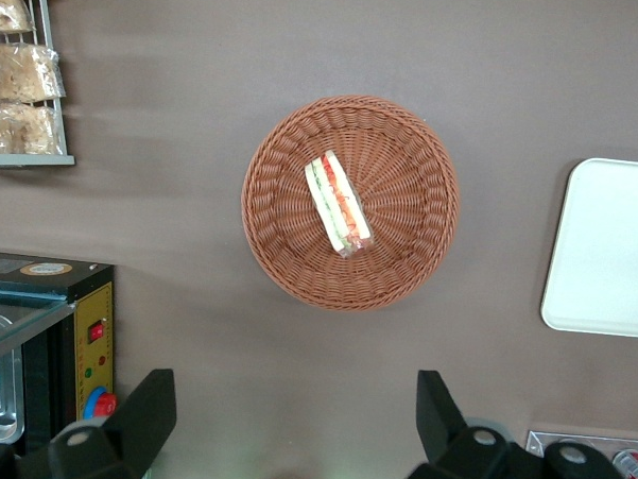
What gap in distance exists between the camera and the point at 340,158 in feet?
1.91

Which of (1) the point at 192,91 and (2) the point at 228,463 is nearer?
(1) the point at 192,91

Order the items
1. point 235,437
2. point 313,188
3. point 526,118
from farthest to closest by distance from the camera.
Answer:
point 235,437 > point 526,118 > point 313,188

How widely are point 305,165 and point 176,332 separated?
33.7 centimetres

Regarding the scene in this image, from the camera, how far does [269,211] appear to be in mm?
595

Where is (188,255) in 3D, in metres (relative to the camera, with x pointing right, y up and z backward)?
(-0.200, -0.025, -0.635)

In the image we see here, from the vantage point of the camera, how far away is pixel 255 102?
58.8 cm

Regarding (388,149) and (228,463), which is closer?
(388,149)

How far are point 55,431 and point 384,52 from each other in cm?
67.1

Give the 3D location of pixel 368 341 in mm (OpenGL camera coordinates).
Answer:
(80, -163, -653)

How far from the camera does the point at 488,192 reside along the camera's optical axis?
1.972 feet

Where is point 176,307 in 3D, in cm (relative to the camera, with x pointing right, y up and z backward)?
(-22.4, -10.7, -65.2)

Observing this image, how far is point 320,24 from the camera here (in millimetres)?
566

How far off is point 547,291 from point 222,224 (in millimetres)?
507

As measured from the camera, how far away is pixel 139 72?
586mm

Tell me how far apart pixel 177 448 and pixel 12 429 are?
253 millimetres

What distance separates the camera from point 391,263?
1.996ft

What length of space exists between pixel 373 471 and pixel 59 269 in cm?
59.2

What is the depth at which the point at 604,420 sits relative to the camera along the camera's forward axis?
66.7 centimetres

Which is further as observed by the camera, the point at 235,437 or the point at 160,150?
the point at 235,437

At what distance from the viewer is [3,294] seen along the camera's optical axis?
20.52 inches

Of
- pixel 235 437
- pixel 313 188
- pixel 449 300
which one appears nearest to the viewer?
pixel 313 188

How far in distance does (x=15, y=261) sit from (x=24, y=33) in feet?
1.04
